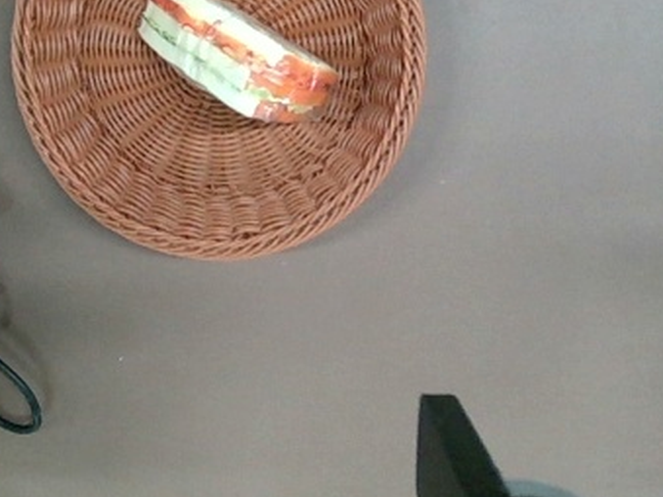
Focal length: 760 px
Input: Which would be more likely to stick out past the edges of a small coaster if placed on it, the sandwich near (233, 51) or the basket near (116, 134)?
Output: the basket
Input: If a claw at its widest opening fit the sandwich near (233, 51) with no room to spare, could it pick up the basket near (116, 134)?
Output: no
